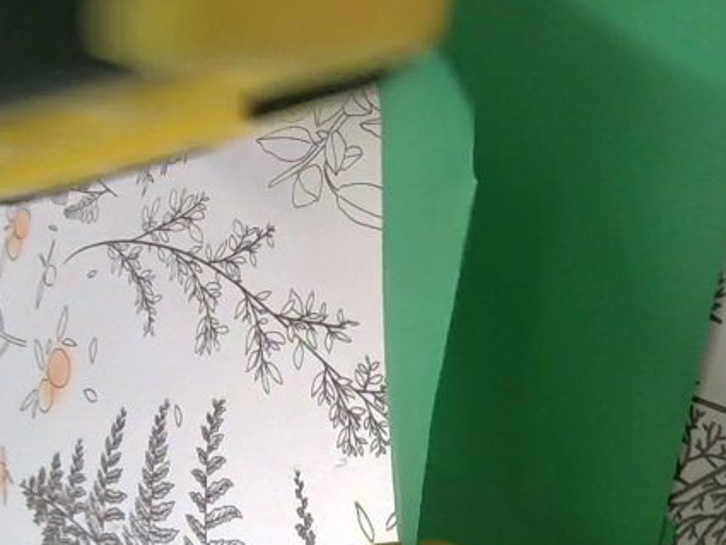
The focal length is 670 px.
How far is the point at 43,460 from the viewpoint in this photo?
0.635 feet

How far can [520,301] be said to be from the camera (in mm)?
109

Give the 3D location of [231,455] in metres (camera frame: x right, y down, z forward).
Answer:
(-0.029, 0.040, 0.146)

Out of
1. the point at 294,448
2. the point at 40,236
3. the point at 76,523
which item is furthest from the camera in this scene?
the point at 40,236

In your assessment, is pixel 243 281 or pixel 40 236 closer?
pixel 243 281

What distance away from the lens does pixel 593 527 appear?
0.312 ft

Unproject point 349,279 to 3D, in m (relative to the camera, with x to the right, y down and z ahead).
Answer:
(-0.003, 0.002, 0.134)

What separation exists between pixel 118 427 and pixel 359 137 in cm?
9.8

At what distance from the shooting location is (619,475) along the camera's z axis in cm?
9.4

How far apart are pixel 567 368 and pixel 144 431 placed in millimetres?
110

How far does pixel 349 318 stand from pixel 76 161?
0.215ft

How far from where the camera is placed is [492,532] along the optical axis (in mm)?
105

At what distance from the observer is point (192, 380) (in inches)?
6.24

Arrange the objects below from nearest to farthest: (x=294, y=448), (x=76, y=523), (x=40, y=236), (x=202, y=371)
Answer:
(x=294, y=448) < (x=202, y=371) < (x=76, y=523) < (x=40, y=236)

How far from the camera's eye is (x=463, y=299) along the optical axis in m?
0.115

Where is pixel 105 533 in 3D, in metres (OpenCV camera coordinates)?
(-0.066, 0.067, 0.169)

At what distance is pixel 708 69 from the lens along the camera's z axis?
0.097m

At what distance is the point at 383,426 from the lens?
12.2 cm

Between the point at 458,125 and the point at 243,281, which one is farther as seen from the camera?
the point at 243,281

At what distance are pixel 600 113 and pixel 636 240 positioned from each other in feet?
0.071

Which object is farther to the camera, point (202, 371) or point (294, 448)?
point (202, 371)

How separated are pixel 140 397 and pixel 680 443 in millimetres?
129
